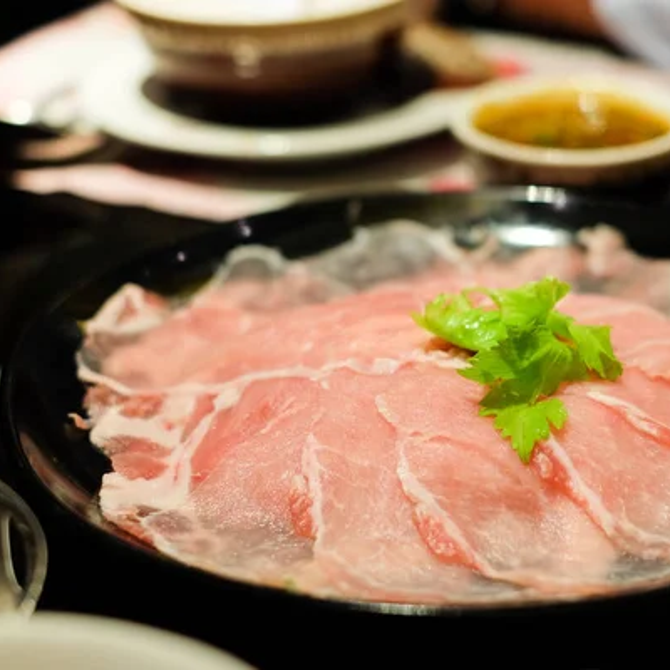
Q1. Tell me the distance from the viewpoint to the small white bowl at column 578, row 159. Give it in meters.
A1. It's about 0.63 m away.

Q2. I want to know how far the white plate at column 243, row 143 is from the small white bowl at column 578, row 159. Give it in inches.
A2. Just about 6 in.

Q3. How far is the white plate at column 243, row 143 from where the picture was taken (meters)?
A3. That's 0.69 m.

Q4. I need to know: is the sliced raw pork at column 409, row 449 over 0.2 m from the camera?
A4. yes

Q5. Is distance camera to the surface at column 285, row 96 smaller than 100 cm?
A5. yes

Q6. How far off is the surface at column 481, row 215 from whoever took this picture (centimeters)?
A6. I'd estimate 59 cm.

